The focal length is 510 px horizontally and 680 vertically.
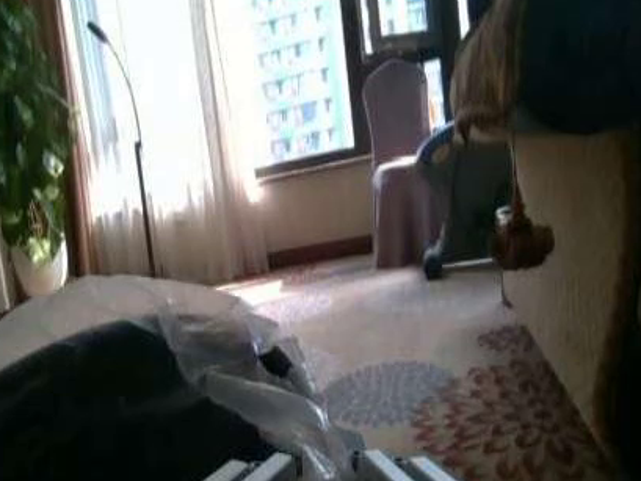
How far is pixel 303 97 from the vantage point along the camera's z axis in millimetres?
3556

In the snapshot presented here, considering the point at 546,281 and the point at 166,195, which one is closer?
the point at 546,281

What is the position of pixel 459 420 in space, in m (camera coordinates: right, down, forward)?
(0.308, 0.303, 1.145)

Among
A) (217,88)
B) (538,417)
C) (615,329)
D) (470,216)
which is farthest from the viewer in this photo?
(217,88)

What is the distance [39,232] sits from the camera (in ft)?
9.523

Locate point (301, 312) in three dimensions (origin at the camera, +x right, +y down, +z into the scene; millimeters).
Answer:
(-89, 243, 2267)

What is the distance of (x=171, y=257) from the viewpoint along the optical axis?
353.2cm

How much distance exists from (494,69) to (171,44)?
119.51 inches

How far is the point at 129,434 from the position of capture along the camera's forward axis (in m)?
0.219

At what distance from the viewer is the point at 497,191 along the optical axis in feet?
7.948

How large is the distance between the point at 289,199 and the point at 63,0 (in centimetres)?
191.7

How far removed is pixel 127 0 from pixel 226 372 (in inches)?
146.56

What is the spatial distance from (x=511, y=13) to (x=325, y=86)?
2.845 meters

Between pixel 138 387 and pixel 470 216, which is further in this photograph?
pixel 470 216

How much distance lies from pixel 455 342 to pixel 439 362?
143 mm

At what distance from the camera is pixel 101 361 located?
0.219m

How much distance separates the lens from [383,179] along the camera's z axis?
2.855 m

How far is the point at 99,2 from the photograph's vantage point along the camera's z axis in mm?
3516

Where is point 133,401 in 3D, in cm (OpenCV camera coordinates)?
(-8.4, 5.4, 22.1)

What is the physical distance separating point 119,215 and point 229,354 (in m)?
3.645

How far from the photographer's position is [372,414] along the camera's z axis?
1.246 meters

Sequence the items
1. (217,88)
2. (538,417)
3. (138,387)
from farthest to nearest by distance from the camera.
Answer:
(217,88) > (538,417) > (138,387)

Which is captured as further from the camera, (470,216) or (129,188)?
(129,188)
